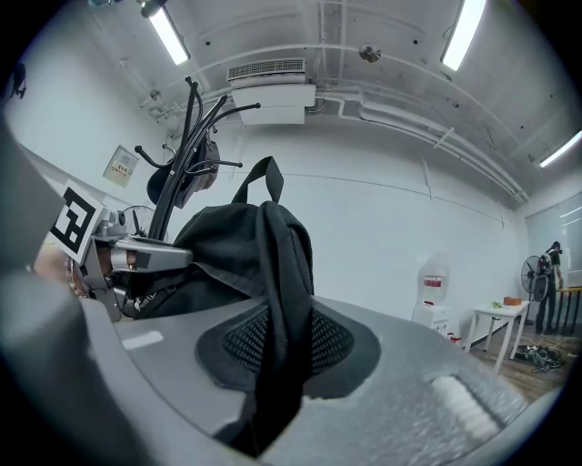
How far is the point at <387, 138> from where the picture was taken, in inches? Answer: 56.9 inches
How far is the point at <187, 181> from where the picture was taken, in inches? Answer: 13.2 inches
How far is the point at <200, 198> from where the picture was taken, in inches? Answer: 60.1 inches
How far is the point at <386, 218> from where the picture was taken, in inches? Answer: 49.1 inches
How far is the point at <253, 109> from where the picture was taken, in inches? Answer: 50.9 inches
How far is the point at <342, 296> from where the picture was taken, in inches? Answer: 44.9 inches
